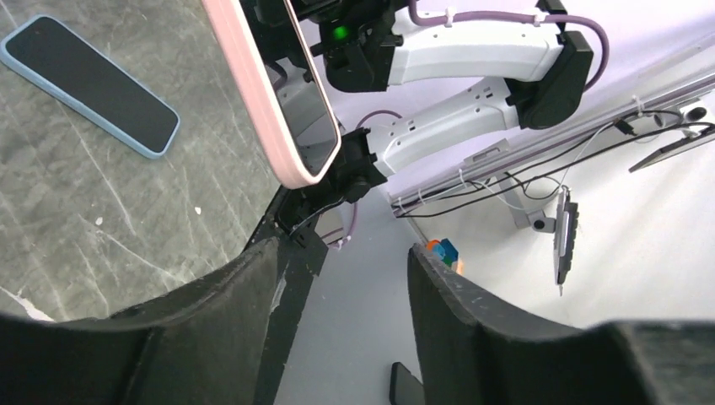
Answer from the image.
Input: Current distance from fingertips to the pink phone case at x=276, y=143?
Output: 0.051 meters.
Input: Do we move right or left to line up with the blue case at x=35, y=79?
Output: Left.
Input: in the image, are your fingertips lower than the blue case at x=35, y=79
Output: Yes.
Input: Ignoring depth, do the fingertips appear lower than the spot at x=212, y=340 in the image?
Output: No.
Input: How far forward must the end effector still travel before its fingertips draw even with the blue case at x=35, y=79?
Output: 0.198 meters.
